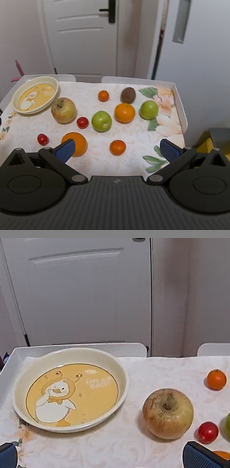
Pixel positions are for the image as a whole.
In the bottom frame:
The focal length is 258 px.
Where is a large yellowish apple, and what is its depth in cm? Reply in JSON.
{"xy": [167, 413], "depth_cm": 33.2}
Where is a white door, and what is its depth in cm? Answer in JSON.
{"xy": [76, 250], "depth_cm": 114.1}
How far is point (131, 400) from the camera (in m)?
0.43
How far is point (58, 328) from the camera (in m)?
1.47
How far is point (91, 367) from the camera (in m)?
0.49
